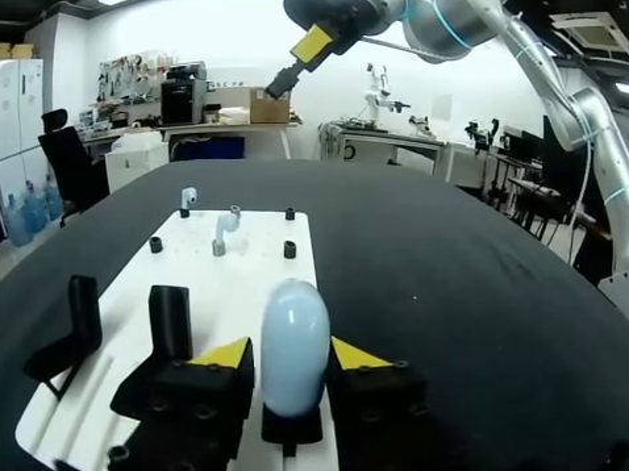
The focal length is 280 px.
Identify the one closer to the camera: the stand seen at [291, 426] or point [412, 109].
The stand seen at [291, 426].
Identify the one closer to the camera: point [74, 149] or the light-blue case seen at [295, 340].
The light-blue case seen at [295, 340].
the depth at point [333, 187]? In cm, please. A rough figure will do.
Point [333, 187] sits about 46 cm away.
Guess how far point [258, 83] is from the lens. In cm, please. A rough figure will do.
Somewhere near 263 cm.
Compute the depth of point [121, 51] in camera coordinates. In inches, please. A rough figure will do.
Around 88 in.
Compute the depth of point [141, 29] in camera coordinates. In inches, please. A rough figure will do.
About 85 in from the camera.
